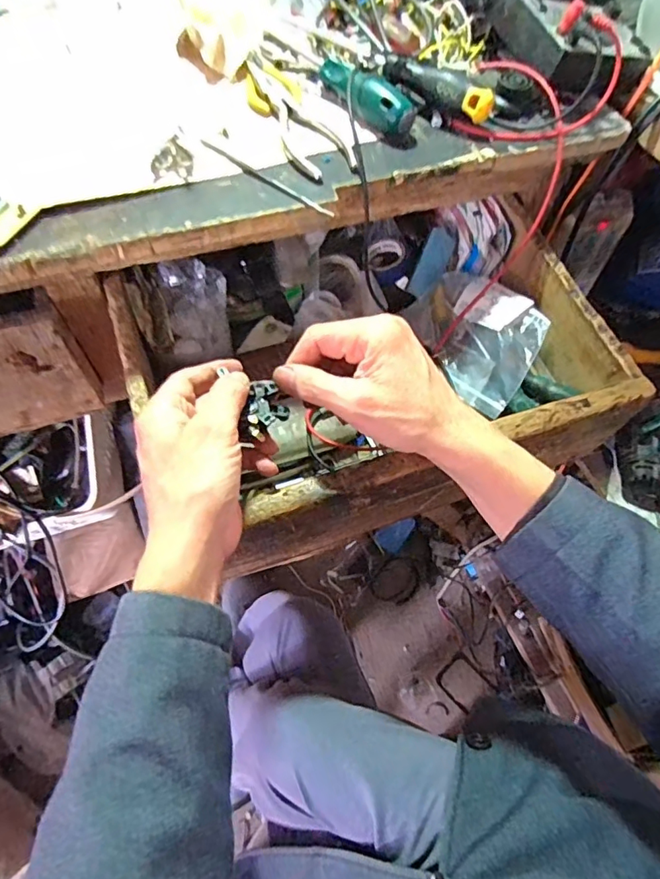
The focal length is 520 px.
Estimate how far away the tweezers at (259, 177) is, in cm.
38.5
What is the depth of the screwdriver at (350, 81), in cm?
42.9
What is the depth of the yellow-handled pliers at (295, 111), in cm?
41.6
